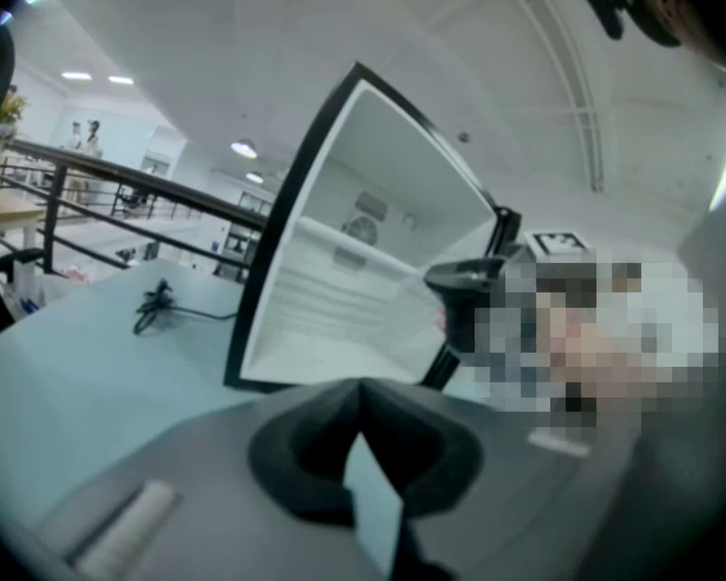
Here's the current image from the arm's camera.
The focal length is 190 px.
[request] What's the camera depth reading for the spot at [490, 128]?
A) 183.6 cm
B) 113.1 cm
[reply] A) 183.6 cm
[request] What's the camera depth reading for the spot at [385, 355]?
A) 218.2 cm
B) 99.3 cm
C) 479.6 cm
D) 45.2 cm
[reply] D) 45.2 cm
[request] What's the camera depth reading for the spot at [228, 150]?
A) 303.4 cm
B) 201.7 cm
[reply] A) 303.4 cm
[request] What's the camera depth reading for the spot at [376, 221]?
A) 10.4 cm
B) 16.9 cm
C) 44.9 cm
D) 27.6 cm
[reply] C) 44.9 cm
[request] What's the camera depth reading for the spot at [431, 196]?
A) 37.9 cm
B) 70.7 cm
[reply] A) 37.9 cm
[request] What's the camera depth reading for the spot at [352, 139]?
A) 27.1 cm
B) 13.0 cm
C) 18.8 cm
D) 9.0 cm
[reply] A) 27.1 cm
